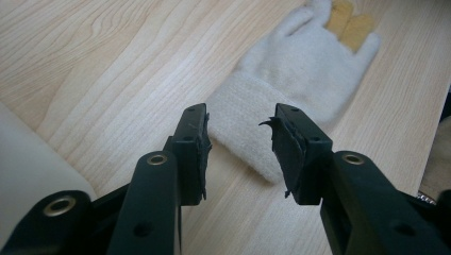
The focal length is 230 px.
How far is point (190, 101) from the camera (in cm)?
17.5
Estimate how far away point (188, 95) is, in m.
0.18
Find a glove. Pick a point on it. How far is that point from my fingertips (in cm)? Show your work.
Where the fingertips would meet: pixel (235, 117), depth ≈ 10.8 cm
Glove: pixel (299, 70), depth ≈ 18.0 cm
Forward = object depth - fingertip depth = 18.0 - 10.8 = 7.2 cm
Right of the fingertips ≈ 5.3 cm
Down from the fingertips ≈ -4.0 cm
Total distance = √(forward² + right² + down²) = √(7.2² + 5.3² + (-4.0)²) = 9.8 cm
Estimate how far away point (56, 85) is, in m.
0.17
